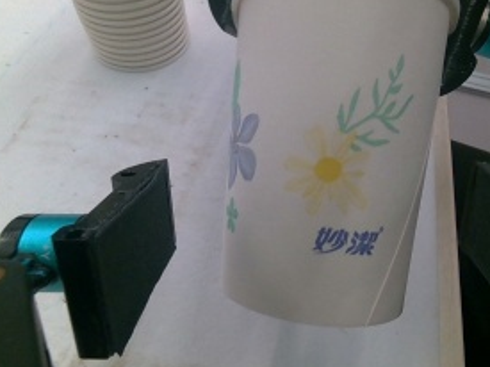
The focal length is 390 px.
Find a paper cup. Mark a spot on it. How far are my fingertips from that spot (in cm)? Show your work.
Where the fingertips would meet: pixel (316, 203), depth: about 11.4 cm
Paper cup: pixel (344, 25), depth: about 8.3 cm
Forward = object depth - fingertip depth = 8.3 - 11.4 = -3.1 cm
Right of the fingertips: about 0.4 cm
Down from the fingertips: about -4.0 cm
Distance = sqrt(forward^2 + right^2 + down^2) = sqrt((-3.1)^2 + 0.4^2 + (-4.0)^2) = 5.1 cm
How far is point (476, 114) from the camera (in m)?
1.071
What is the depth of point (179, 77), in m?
0.278
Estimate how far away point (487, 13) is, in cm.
11.2
